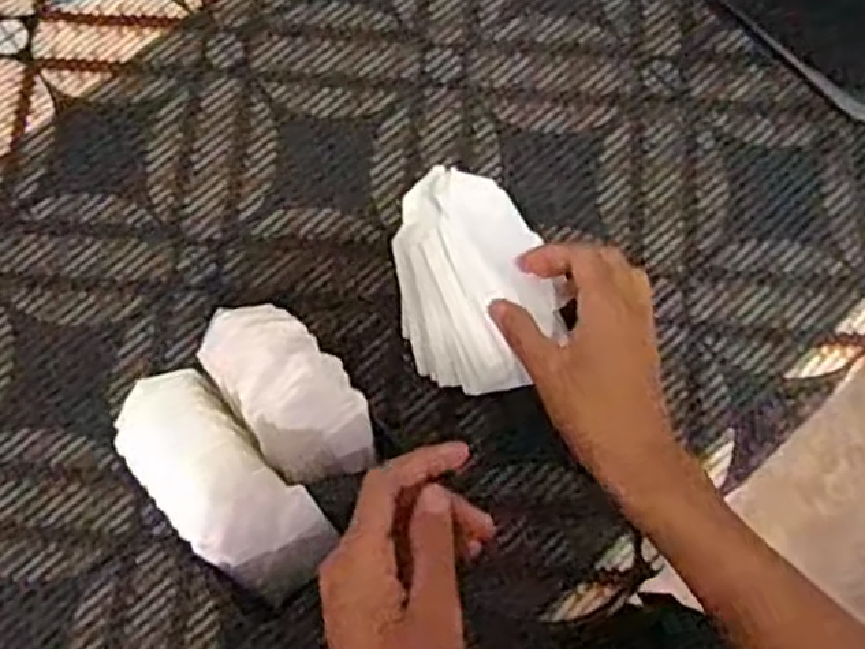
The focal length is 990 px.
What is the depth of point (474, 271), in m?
0.603
